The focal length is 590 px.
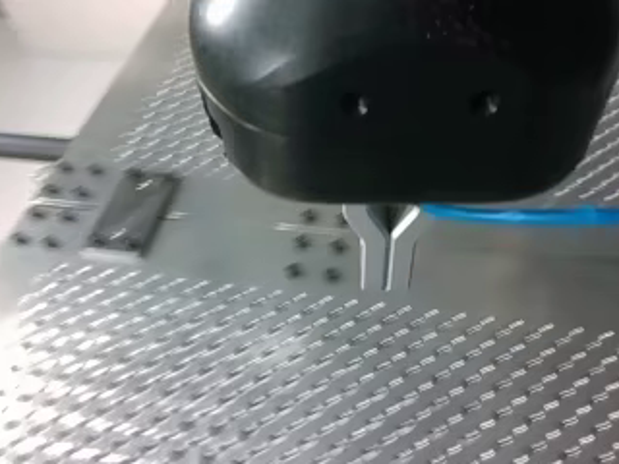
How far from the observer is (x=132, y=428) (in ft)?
1.291

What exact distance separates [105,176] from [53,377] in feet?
0.675

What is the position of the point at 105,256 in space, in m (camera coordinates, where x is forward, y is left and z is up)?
(0.496, 0.168, -0.020)

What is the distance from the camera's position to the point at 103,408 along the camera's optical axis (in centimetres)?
40.5

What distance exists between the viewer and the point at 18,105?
1575 mm

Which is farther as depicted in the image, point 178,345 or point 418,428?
point 178,345

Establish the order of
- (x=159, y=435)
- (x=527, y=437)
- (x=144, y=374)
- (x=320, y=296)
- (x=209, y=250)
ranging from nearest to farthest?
1. (x=527, y=437)
2. (x=159, y=435)
3. (x=144, y=374)
4. (x=320, y=296)
5. (x=209, y=250)

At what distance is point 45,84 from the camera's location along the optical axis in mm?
1610

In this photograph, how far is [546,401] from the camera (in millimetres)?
373

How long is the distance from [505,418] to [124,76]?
53.1 centimetres

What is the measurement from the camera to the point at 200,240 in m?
0.497

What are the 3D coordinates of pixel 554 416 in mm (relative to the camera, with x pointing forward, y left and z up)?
(366, -157, -118)

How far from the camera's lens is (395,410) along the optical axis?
38.0cm

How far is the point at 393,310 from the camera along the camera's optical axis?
43.2cm

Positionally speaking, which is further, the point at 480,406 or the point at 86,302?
the point at 86,302

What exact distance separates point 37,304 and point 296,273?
20.3 cm

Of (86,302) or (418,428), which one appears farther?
(86,302)

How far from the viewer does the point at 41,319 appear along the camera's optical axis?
460 mm

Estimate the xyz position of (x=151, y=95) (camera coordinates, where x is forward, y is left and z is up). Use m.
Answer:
(0.640, 0.167, 0.144)

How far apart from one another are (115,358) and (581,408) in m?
0.322

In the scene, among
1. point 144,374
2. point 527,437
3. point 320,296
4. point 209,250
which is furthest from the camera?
point 209,250

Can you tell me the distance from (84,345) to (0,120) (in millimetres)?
1321

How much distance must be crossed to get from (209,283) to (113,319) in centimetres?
7.6
